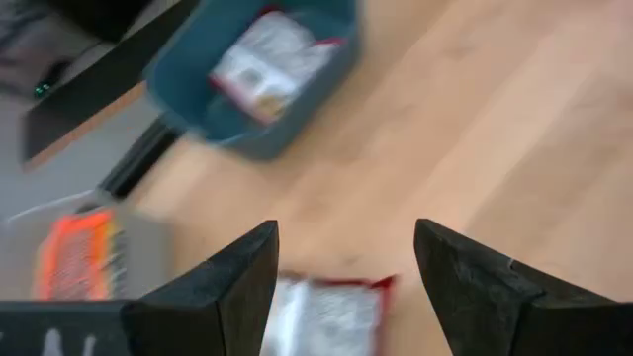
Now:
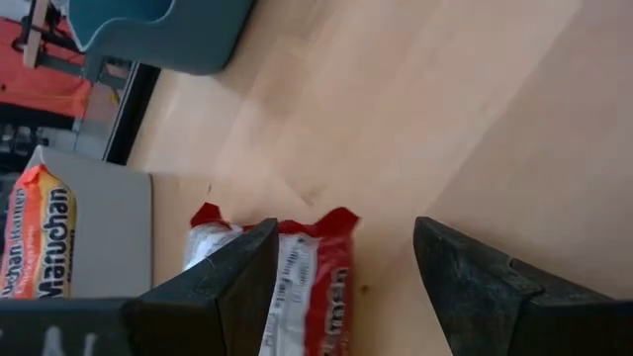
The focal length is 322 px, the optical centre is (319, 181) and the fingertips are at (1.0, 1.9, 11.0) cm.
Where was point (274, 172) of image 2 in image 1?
[321, 242]
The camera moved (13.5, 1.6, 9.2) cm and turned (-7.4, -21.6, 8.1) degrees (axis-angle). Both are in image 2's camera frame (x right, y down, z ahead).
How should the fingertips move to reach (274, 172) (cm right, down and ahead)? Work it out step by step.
Same point in image 1: (321, 242)
Lens distortion: small
With the camera's turn undone = (321, 242) rotated by (7.4, 21.6, -8.1) degrees = (454, 193)
Parallax in x = 454 - 274 = 180 px
Pixels from centre = 454 - 319 = 135 px
Depth = (focal length · move right - pixels from centre · move ahead) / parallax = (322 · 13.5 - 135 · 9.2) / 180 = (4347 - 1242) / 180 = 3105 / 180 = 17.2 cm
Right of the camera = (x - centre x) · depth / focal length = (274 - 319) · 17.2 / 322 = -2.4 cm
Down from the camera = (y - centre y) · depth / focal length = (172 - 181) · 17.2 / 322 = -0.5 cm
Offset = (right, down, depth) - fingertips = (-2.4, -0.5, 17.2) - (1.0, 1.9, 11.0) = (-3.4, -2.4, 6.2) cm
Between the fingers? no
